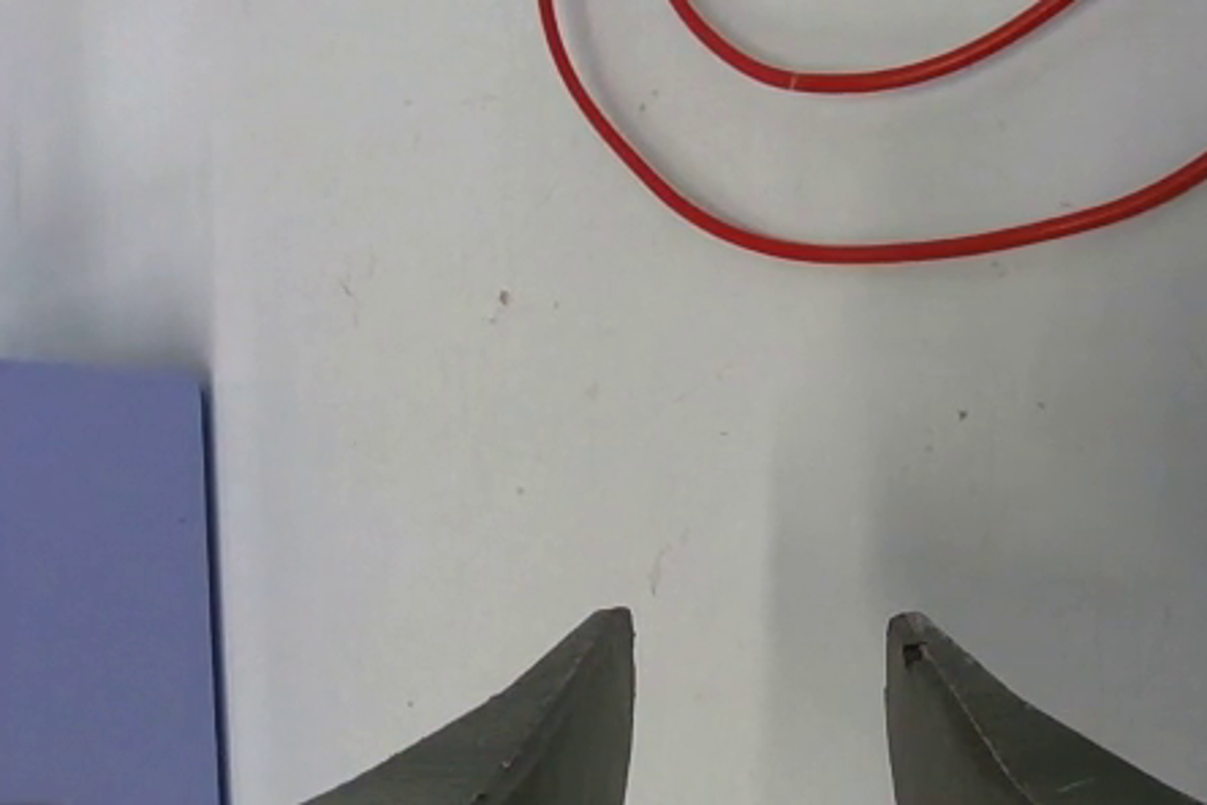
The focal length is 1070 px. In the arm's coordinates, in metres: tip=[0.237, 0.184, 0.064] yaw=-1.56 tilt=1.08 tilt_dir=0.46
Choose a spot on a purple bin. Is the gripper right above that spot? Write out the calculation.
Purple bin: pixel (50, 648)
Spot straight below the gripper: (935, 619)
Gap right in the picture ≈ -0.265 m
Gap up in the picture ≈ -0.015 m
Picture right, in the arm's axes = (cos(yaw), sin(yaw)) = (cos(-1.56), sin(-1.56)) = (0.011, -1.000)
Picture up, in the arm's axes = (-sin(yaw), cos(yaw)) = (1.000, 0.011)
Move = gap right · picture right + gap up · picture up = -0.265 · (0.011, -1.000) + (-0.015) · (1.000, 0.011) = (-0.018, 0.265) m
Target = tip + move = (0.237, 0.184) + (-0.018, 0.265) = (0.219, 0.449) m
Distance to move = √((-0.018)² + 0.265²) = 0.266 m
Lined up (within 0.02 m)? 0.266 ≥ 0.02, so no
